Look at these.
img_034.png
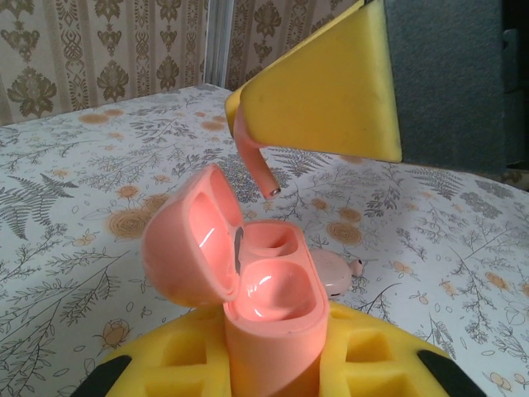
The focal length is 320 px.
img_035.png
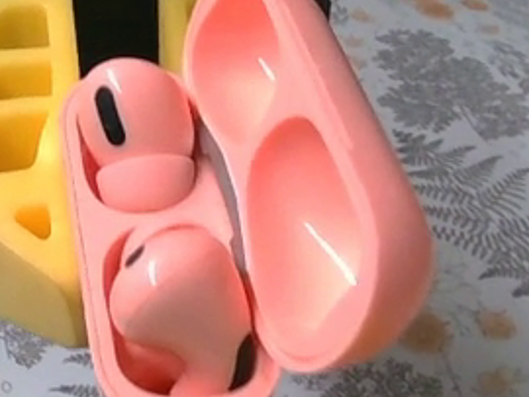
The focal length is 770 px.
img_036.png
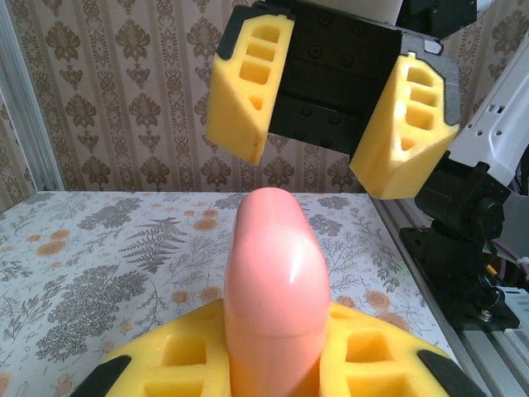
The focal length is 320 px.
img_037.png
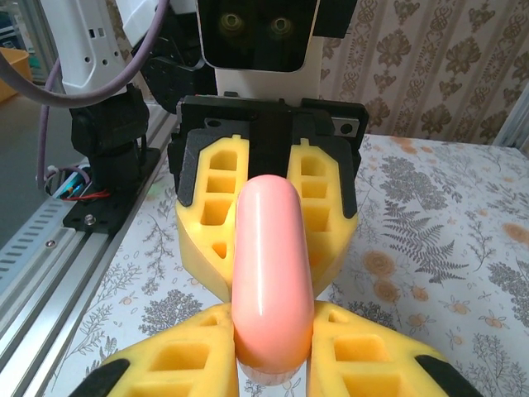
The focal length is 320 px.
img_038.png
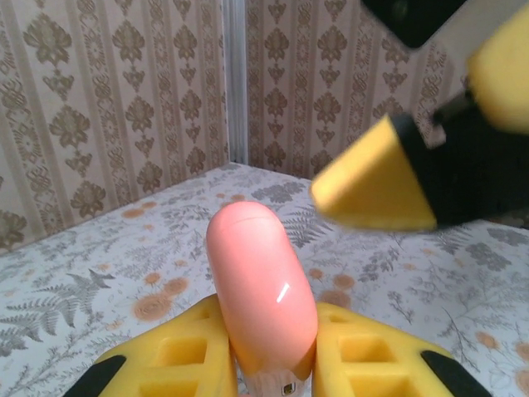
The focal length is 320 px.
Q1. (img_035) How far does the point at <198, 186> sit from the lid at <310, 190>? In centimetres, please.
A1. 2.1 cm

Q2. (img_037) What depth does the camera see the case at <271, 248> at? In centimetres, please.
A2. 8.3 cm

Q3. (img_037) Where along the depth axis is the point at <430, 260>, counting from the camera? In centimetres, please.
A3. 41.2 cm

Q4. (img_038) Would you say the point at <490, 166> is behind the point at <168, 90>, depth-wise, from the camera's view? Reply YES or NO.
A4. NO

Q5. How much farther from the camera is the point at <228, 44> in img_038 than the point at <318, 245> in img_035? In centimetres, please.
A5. 72.3 cm

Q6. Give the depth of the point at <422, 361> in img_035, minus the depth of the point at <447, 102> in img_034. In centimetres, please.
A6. 30.8 cm

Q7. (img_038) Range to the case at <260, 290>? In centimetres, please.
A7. 6.5 cm

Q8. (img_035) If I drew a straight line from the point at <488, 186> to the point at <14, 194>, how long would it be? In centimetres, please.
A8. 42.1 cm

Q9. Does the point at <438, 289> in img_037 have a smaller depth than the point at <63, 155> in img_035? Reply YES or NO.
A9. NO

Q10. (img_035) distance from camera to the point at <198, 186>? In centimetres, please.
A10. 10.1 cm

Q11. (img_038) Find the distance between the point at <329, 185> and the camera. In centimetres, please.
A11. 13.7 cm

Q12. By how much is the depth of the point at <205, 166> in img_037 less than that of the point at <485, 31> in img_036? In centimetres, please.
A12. 45.6 cm

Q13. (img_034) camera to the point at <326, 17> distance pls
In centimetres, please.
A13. 64.8 cm

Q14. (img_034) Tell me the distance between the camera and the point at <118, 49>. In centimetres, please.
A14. 56.8 cm

